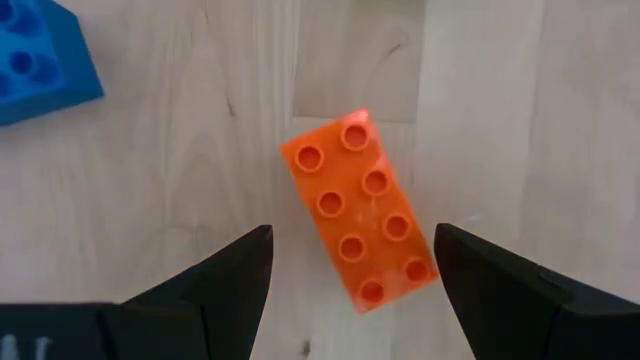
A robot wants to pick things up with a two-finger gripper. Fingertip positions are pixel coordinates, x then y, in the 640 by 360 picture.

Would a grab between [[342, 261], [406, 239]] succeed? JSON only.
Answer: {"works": false, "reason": "too_narrow"}

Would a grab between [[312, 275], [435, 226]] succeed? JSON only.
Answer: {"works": true}

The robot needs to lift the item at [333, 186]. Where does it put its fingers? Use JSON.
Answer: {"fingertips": [[290, 237], [418, 177]]}

